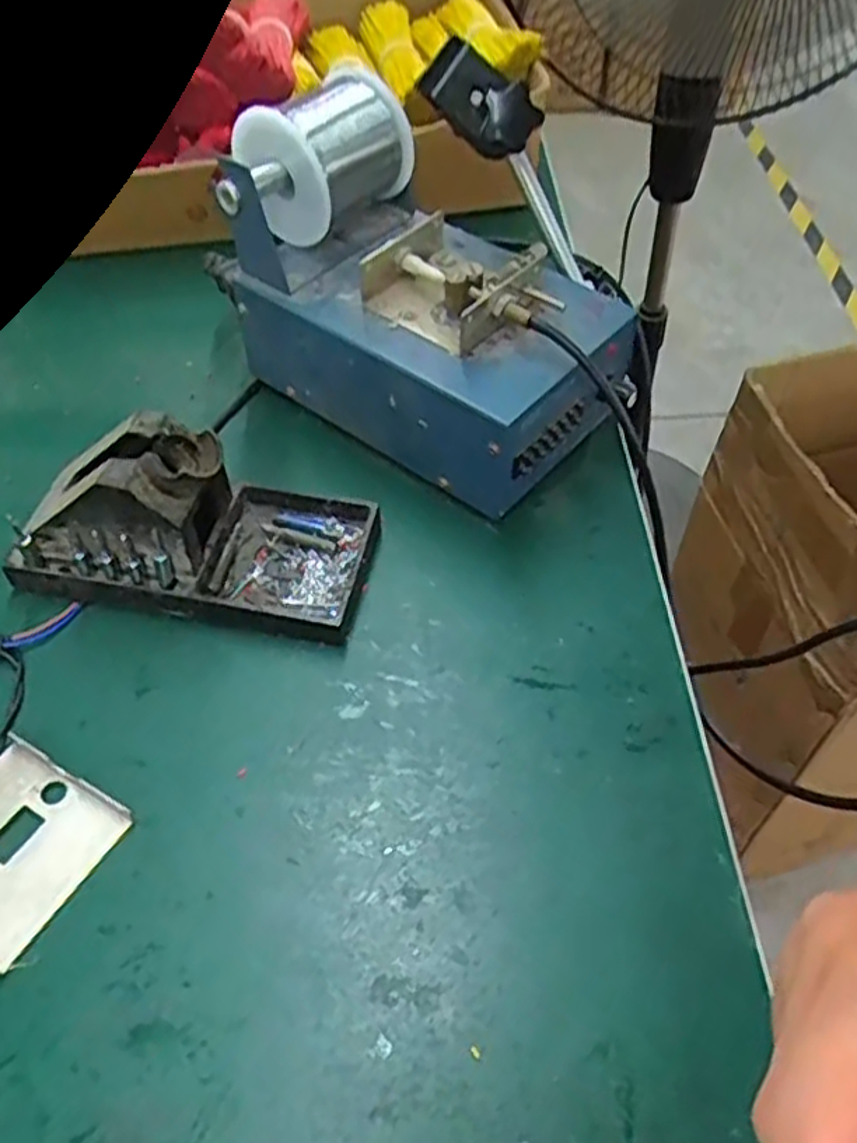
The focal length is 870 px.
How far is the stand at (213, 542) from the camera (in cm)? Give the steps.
Endpoints: (47, 492), (370, 566)
Physical span ≈ 15.3 cm
Span in pixels = √((370 − 47)² + (566 − 492)²) = 331 px
Distance from the camera = focal length × physical span ÷ span in pixels = 870 × 15.3 ÷ 331 = 40.2 cm
